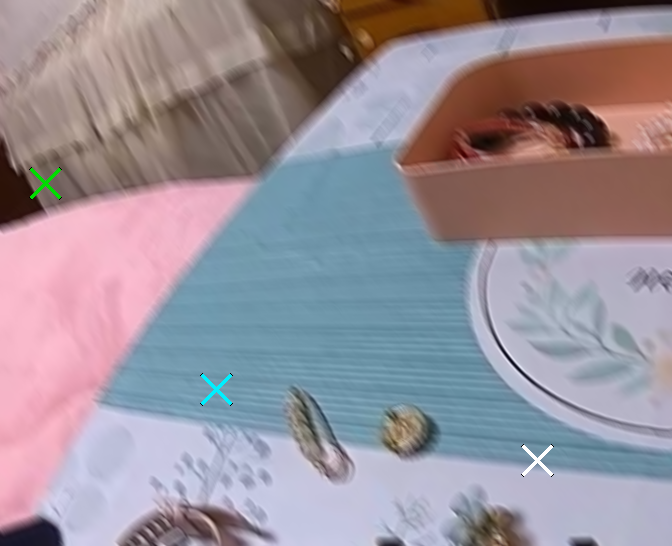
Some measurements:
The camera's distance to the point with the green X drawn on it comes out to 220.8 centimeters.
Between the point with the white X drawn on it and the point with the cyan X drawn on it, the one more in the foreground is the point with the white X drawn on it.
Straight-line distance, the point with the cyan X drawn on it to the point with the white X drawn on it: 17.6 centimeters.
